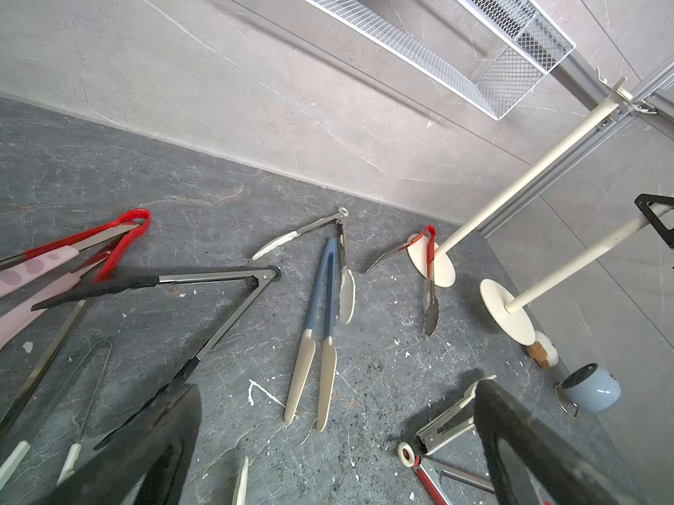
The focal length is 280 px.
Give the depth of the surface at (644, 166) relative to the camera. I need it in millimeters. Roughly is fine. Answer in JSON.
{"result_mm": 641}
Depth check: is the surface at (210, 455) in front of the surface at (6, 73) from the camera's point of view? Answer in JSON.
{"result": true}
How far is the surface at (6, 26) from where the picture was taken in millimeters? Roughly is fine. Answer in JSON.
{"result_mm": 348}
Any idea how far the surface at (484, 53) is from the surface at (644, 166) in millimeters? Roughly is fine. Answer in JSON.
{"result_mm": 483}
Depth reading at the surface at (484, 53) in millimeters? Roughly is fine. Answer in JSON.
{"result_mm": 505}
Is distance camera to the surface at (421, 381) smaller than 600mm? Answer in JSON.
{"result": true}
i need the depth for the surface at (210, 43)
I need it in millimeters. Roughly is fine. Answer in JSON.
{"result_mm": 407}
